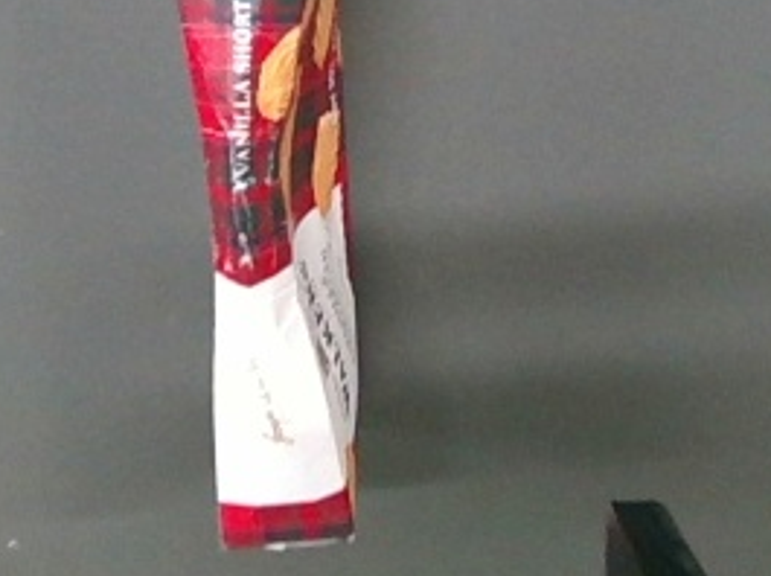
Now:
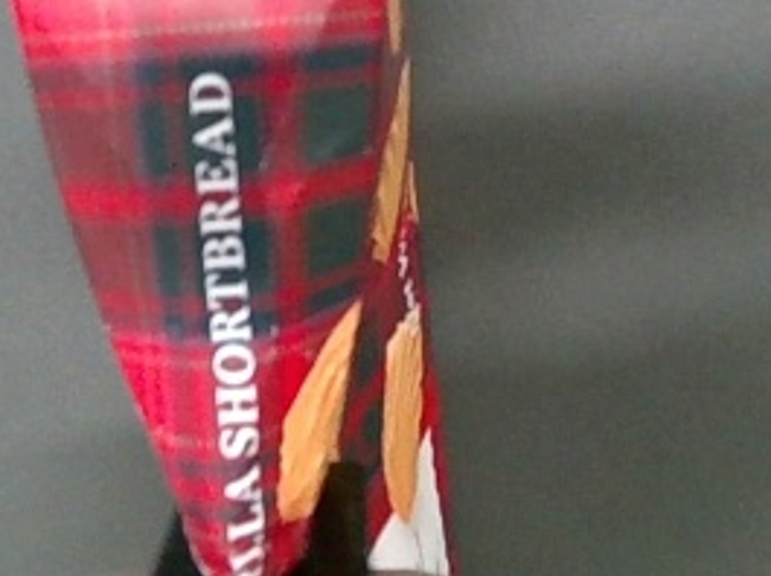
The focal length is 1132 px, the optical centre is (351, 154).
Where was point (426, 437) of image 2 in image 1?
[338, 187]
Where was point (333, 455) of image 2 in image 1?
[280, 108]
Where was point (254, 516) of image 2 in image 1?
[245, 112]
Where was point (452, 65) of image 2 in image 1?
out of view
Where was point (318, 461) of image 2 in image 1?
[273, 99]
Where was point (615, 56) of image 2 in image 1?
out of view
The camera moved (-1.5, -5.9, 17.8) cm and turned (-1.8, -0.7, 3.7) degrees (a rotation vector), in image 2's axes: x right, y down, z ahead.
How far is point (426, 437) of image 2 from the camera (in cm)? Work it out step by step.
Same point in image 1: (338, 187)
Lens distortion: small
Without the rotation = (338, 187) rotated by (1.8, 0.7, -3.7) degrees = (353, 152)
Disparity in y = 152 - 437 = -285 px
Pixels from centre = 152 - 154 = -2 px
Depth = (focal length × move down - pixels from centre × move ahead) / disparity = (1132 × (-5.9) - (-2) × 17.8) / (-285) = (-6678.8 - (-35.6)) / (-285) = -6643.2 / (-285) = 23.3 cm
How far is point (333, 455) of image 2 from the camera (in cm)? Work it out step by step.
Same point in image 1: (280, 108)
Lens distortion: small
Without the rotation = (280, 108) rotated by (1.8, 0.7, -3.7) degrees = (290, 77)
Disparity in y = 77 - 455 = -378 px
Pixels from centre = 77 - 154 = -77 px
Depth = (focal length × move down - pixels from centre × move ahead) / disparity = (1132 × (-5.9) - (-77) × 17.8) / (-378) = (-6678.8 - (-1370.6)) / (-378) = -5308.2 / (-378) = 14.0 cm
